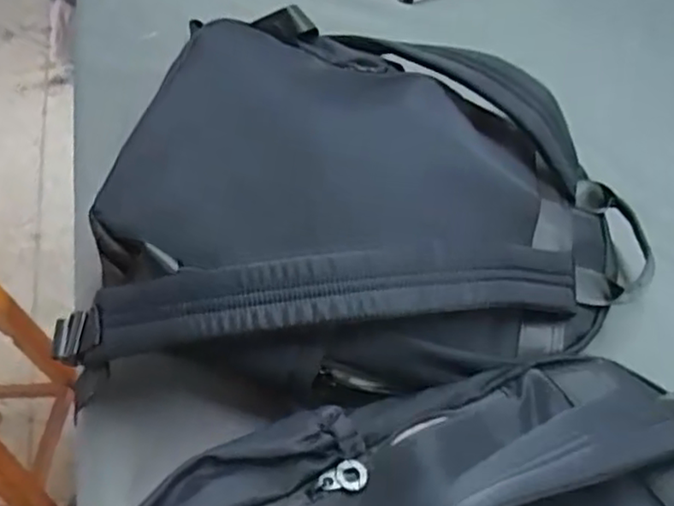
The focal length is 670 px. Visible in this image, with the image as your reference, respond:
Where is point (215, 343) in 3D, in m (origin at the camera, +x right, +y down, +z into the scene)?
(-0.076, 0.056, 0.419)

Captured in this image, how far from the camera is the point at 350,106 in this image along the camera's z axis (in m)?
0.542

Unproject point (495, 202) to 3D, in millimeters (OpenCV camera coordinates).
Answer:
(117, -38, 493)

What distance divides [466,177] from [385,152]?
0.064 meters

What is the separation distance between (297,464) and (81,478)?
18.7cm

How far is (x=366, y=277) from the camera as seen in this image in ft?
1.411

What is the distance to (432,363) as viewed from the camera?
0.440 m

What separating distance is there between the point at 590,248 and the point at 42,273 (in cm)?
187.5

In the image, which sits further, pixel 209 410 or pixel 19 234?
pixel 19 234

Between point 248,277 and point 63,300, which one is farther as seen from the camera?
point 63,300

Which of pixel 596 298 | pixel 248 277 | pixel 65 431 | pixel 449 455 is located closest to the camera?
pixel 449 455

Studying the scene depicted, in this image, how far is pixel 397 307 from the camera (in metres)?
0.426

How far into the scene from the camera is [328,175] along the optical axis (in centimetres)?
50.9

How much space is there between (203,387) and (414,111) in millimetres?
270

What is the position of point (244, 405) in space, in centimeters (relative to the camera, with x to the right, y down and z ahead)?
(-6.7, 11.0, 49.1)

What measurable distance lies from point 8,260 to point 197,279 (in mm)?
1821

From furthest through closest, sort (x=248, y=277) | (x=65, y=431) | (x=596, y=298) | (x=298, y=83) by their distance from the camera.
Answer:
(x=65, y=431) → (x=298, y=83) → (x=596, y=298) → (x=248, y=277)

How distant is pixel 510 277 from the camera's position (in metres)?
0.454

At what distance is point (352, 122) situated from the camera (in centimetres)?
53.0

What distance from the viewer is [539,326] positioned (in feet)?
1.520

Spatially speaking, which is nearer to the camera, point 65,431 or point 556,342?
point 556,342

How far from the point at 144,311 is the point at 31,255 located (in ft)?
5.950

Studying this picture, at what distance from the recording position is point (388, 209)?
18.52 inches
